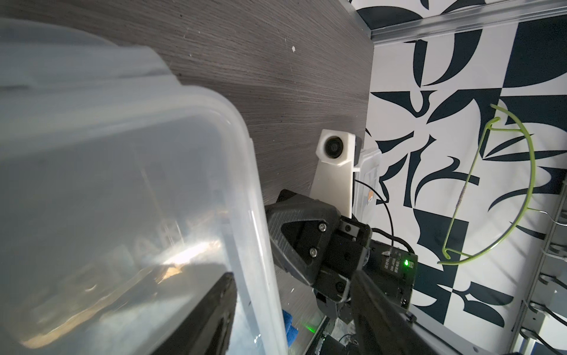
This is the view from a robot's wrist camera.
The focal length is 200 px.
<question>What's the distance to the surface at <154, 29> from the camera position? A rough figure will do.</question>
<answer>roughly 13cm</answer>
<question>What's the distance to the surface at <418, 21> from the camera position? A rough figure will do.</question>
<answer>roughly 51cm</answer>
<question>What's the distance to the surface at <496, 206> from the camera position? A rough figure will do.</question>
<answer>roughly 51cm</answer>
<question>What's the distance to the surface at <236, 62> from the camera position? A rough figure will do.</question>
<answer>roughly 19cm</answer>
